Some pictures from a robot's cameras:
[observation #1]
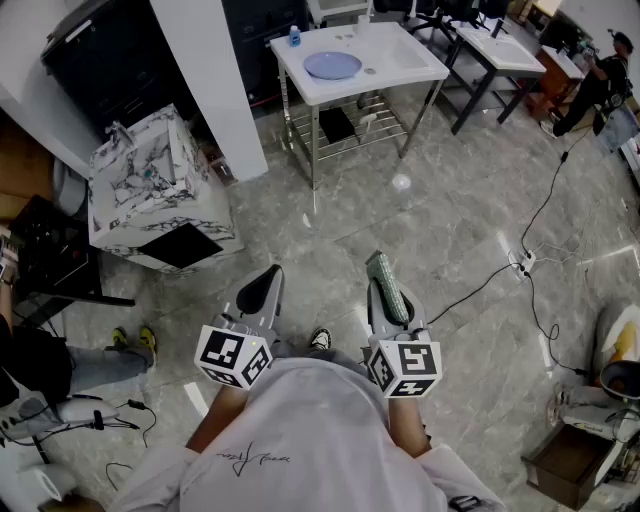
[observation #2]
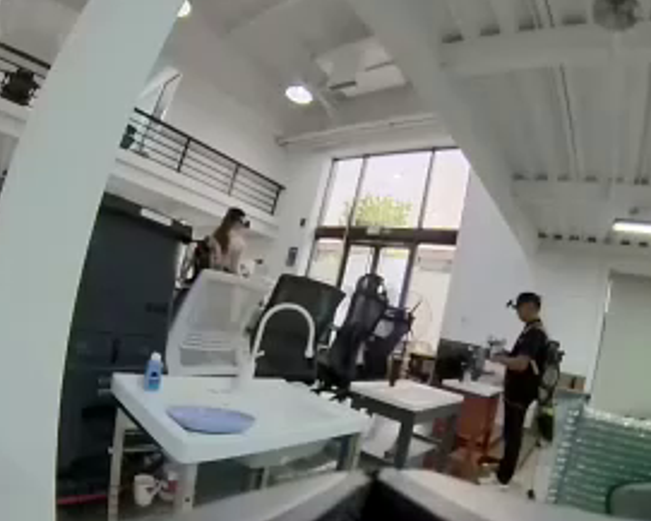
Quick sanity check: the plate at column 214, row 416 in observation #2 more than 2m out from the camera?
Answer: no
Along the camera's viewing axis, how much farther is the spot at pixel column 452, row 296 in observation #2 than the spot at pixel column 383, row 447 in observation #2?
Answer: 3.46m
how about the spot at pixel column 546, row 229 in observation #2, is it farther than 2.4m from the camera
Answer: yes
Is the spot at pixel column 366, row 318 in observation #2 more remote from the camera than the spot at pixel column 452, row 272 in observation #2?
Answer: no
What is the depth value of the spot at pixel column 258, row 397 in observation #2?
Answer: 1.24m
